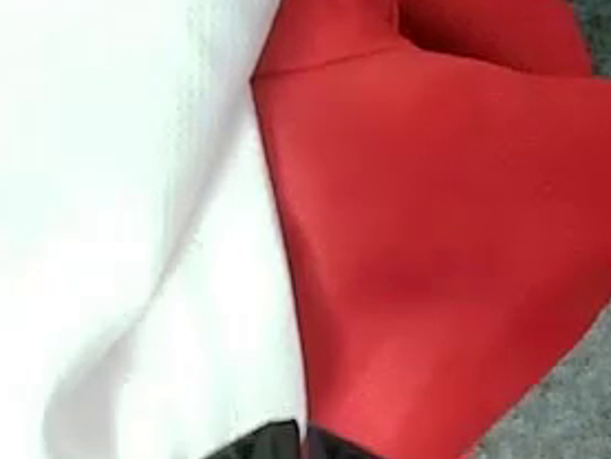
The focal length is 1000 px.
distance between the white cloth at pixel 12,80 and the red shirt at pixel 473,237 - 67 millimetres.
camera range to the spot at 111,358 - 139 millimetres.
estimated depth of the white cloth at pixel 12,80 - 134 millimetres.
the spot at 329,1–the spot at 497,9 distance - 35 millimetres.
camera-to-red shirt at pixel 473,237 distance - 146 millimetres.
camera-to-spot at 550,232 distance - 144 millimetres.
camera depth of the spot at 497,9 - 172 millimetres.
